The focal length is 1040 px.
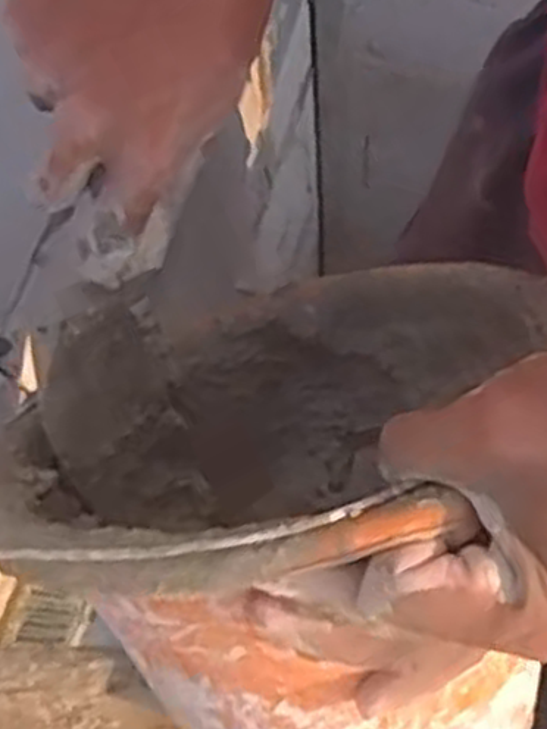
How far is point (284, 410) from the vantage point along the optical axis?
543mm

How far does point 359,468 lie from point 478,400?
0.718 feet

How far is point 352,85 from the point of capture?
1528mm

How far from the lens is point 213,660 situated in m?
0.377

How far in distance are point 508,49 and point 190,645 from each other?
0.404 meters

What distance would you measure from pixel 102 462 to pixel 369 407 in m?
0.145

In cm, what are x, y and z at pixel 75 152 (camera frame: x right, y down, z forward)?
(-7.1, -7.7, 37.2)

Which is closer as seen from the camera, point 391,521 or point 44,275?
point 391,521

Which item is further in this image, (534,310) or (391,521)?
(534,310)

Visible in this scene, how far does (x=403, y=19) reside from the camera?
47.65 inches

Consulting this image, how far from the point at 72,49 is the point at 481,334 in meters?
0.229

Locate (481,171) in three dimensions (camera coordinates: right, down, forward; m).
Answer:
(0.132, -0.123, 0.644)

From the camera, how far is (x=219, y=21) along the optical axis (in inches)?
13.73

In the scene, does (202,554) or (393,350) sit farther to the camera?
(393,350)

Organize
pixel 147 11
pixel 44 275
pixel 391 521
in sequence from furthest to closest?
pixel 44 275
pixel 147 11
pixel 391 521

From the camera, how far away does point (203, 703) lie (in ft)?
1.307

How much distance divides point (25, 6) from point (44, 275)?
0.300 metres

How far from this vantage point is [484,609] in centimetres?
29.6

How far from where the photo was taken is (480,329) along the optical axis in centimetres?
47.9

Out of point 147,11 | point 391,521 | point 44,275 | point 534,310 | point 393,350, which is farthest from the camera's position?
point 44,275

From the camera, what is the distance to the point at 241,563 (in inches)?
12.40

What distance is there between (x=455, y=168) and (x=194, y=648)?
410mm

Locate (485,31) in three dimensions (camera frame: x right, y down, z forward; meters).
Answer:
(0.251, -0.393, 1.177)
